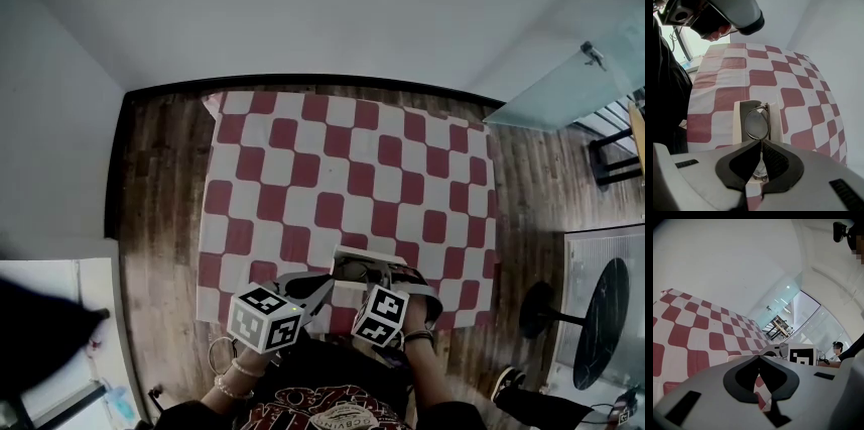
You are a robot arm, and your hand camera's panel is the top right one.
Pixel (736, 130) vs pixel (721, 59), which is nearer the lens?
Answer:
pixel (736, 130)
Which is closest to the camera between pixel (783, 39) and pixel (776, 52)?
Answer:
pixel (776, 52)
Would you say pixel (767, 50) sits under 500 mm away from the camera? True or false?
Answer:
true
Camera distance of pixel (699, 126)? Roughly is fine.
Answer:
132 mm
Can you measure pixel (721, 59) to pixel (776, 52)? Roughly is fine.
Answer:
251 mm
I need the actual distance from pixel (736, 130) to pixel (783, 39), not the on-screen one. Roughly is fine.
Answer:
1581 mm
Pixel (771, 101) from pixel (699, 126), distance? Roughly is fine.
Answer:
188 mm
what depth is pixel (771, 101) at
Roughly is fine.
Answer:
186 mm
